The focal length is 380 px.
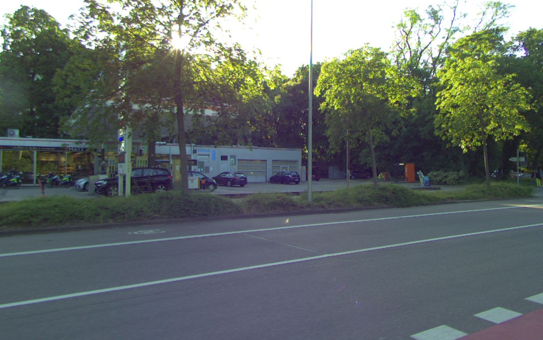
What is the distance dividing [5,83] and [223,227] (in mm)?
45098

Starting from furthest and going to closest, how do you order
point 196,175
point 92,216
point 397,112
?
point 196,175
point 397,112
point 92,216

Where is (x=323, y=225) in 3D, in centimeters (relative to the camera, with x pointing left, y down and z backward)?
(-134, 138, -992)

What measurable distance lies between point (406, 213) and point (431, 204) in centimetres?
452

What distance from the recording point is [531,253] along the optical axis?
266 inches

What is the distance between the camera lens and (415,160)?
48216 mm

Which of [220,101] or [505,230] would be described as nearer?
[505,230]

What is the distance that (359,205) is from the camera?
1615 centimetres

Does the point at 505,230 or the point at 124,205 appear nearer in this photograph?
the point at 505,230

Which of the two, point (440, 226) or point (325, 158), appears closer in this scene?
point (440, 226)

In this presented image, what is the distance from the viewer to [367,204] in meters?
16.4

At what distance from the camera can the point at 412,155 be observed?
4884 centimetres

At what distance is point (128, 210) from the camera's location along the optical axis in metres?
11.1

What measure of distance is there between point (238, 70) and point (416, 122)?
3883 centimetres

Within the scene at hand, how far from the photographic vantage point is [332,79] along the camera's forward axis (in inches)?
686

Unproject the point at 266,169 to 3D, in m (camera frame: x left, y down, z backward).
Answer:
(0.63, -0.12, -47.08)

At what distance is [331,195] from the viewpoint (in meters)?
16.2

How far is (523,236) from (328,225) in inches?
165

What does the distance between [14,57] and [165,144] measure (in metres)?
24.9

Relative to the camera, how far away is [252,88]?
40.6 ft

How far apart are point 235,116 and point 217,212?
128 inches

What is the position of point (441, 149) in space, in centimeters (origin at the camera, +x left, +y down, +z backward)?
(-2102, -244, -4809)

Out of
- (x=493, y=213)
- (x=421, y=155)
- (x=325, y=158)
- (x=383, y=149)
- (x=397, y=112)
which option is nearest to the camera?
(x=493, y=213)
